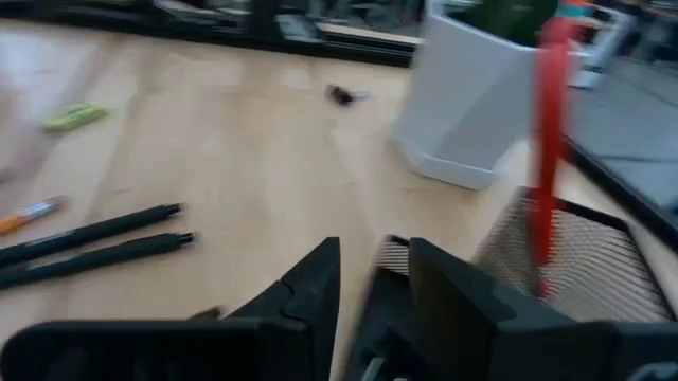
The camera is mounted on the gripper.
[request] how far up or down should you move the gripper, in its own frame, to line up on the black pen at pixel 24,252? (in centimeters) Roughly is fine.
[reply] down: 4 cm
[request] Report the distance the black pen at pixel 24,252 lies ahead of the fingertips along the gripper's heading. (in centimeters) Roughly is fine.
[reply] 7 cm
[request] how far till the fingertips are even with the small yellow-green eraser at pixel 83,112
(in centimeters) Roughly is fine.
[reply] 20 cm
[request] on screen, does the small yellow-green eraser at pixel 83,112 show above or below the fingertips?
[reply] above
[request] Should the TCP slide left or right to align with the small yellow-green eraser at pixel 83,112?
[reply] left
